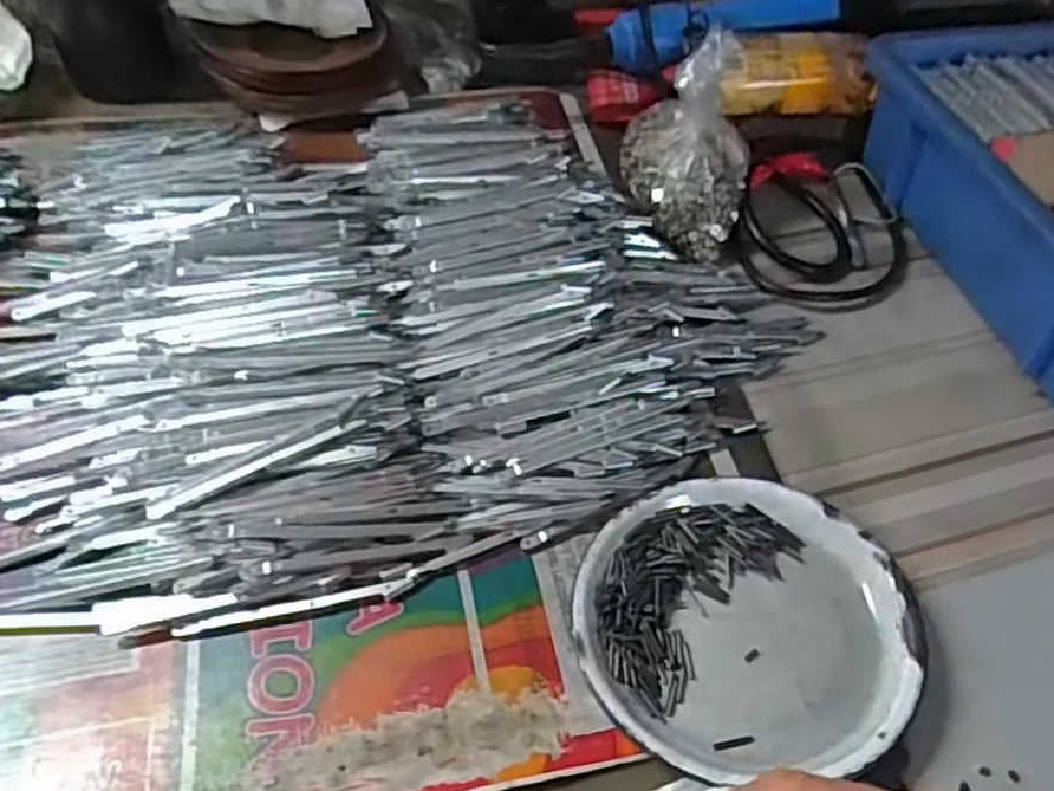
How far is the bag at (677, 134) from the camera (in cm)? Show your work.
Edge pixels: (711, 30), (710, 261)
Real size ≈ 13.0 cm
Size in the image = √((711 − 710)² + (261 − 30)²) = 231 px
Focal length ≈ 860 px
Distance from the camera = focal length × real size ÷ size in the image = 860 × 13.0 ÷ 231 = 48.4 cm
